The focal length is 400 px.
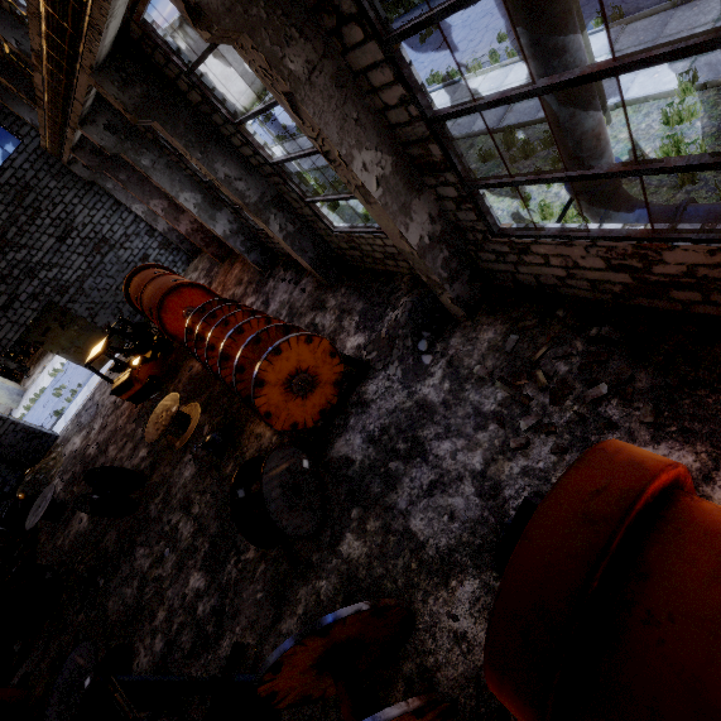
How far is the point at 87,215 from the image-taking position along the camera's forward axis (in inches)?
706

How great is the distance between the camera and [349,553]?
21.7ft

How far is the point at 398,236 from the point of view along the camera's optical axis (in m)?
6.04

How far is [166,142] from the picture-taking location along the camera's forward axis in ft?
35.2

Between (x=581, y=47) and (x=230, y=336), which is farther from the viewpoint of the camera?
(x=230, y=336)

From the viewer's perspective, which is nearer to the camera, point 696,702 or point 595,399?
point 696,702

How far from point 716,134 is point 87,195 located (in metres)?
21.7

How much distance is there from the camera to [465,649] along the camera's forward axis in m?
5.00

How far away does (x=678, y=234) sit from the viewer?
14.3 feet

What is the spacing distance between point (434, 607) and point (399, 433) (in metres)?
2.63

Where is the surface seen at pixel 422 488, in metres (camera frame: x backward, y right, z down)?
(-6.40, 0.96, 1.97)

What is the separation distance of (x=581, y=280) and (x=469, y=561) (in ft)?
13.8

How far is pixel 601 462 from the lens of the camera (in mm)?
3201

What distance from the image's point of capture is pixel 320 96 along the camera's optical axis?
15.1ft

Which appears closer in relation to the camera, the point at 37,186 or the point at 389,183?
the point at 389,183

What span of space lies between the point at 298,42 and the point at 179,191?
8.98 metres

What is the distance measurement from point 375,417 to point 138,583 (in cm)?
715

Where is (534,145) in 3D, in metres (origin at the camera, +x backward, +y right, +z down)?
(-9.47, 4.13, -5.10)

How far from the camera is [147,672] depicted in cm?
802

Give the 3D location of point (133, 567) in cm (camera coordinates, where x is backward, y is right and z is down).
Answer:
(-1002, -559, 507)

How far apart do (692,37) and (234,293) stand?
46.8 ft

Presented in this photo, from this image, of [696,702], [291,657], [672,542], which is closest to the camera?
[696,702]

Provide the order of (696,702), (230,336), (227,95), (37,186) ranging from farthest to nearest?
(227,95)
(37,186)
(230,336)
(696,702)
